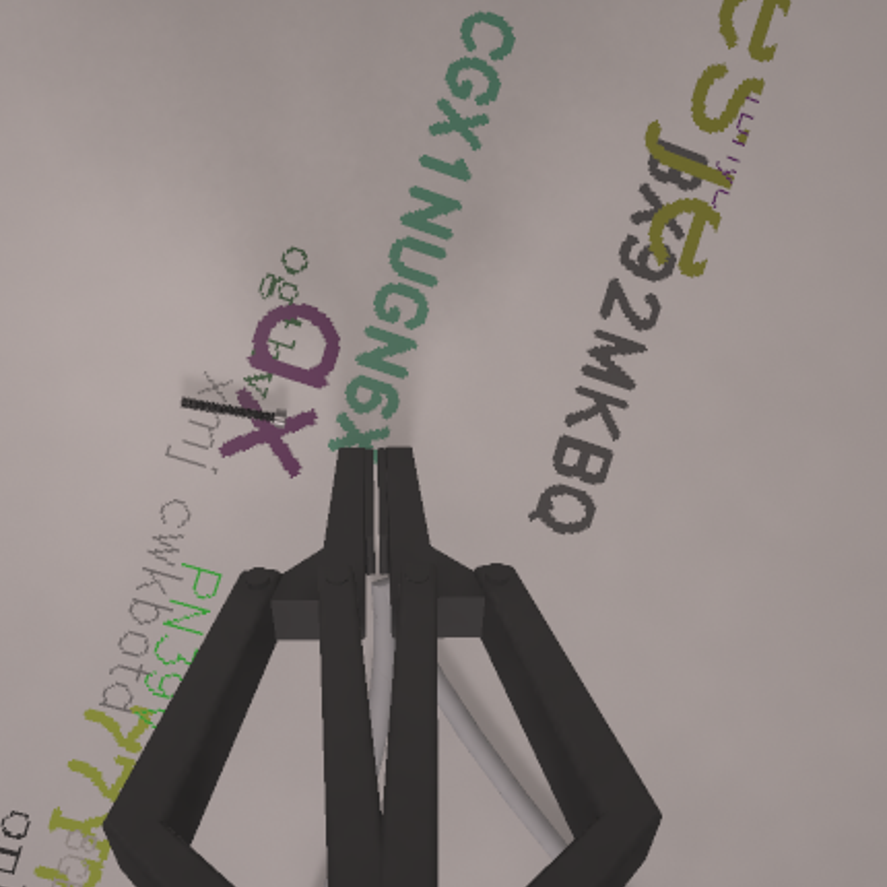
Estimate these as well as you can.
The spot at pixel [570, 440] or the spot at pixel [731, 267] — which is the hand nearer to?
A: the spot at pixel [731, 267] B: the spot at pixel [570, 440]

B

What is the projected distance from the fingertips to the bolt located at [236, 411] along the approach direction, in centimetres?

0.7 cm

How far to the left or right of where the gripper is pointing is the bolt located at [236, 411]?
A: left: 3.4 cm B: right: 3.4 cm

A

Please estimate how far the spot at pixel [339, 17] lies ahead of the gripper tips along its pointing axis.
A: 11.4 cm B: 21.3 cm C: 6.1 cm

C

